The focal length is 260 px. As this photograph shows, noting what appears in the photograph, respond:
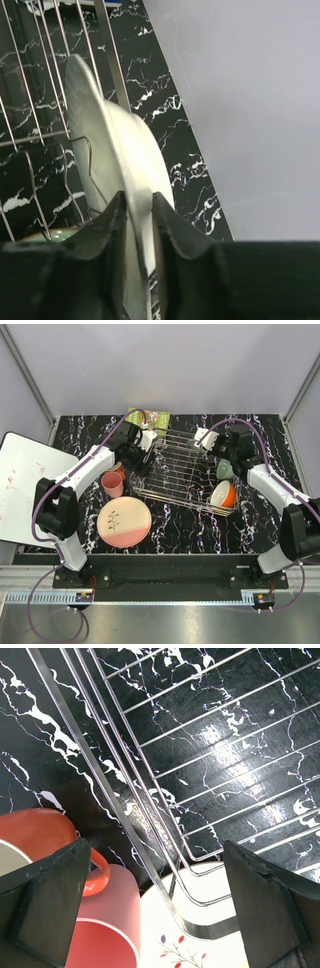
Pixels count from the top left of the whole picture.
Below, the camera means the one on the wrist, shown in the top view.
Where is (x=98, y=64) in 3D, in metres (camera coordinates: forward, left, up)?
(0.368, 0.087, 0.137)

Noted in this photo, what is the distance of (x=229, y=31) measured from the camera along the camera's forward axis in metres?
0.395

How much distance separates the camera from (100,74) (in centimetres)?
36.9

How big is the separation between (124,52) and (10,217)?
289mm

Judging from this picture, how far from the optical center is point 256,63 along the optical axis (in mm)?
395

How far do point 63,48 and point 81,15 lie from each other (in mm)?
58

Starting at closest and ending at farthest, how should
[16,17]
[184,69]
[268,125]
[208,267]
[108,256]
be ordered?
[208,267] → [108,256] → [16,17] → [268,125] → [184,69]

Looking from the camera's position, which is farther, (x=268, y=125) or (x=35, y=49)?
(x=268, y=125)

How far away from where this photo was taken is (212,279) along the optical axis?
0.110 feet

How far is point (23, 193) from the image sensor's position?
279 mm

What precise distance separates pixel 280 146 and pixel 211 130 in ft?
0.404

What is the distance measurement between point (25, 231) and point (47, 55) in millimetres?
211

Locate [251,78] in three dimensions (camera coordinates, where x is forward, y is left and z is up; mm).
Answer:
(411, -140, 125)

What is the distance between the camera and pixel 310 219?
474 mm

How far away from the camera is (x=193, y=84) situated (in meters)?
0.475

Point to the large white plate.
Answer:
(103, 126)

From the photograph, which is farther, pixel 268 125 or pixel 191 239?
pixel 268 125

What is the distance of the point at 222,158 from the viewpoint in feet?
1.710
